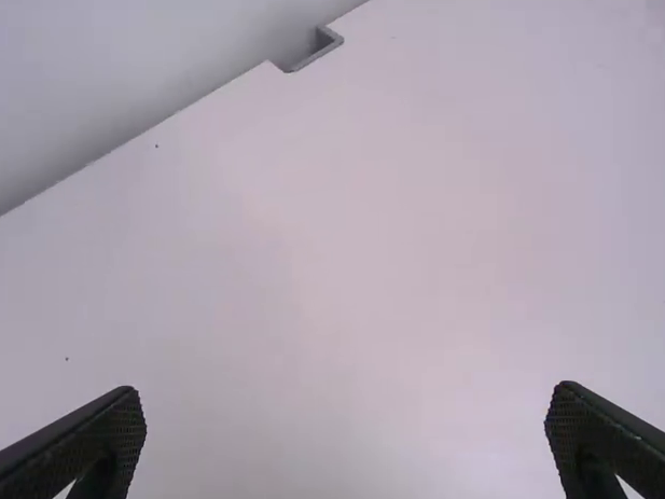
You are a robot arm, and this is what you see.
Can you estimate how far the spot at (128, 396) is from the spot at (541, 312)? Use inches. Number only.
9.0

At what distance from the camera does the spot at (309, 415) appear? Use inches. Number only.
8.9

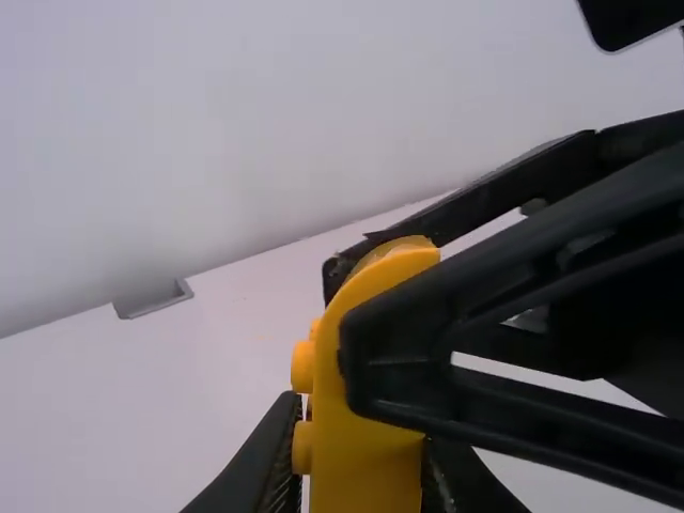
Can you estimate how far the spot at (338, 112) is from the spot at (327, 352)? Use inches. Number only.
16.7

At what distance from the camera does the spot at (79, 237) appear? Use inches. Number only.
13.9

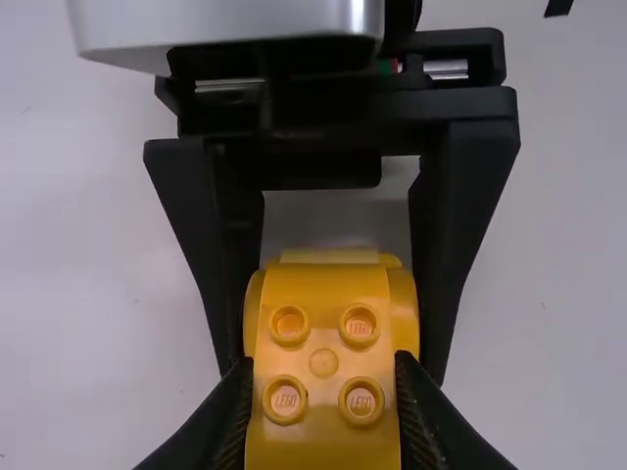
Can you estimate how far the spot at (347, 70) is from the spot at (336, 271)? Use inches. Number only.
1.9

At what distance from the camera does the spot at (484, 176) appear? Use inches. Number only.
3.8

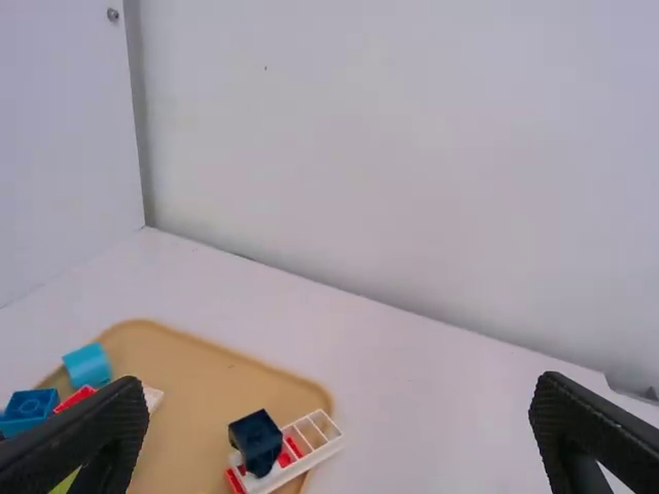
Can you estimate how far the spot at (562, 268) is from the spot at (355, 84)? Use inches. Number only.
13.7

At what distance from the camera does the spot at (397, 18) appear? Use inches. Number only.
17.2

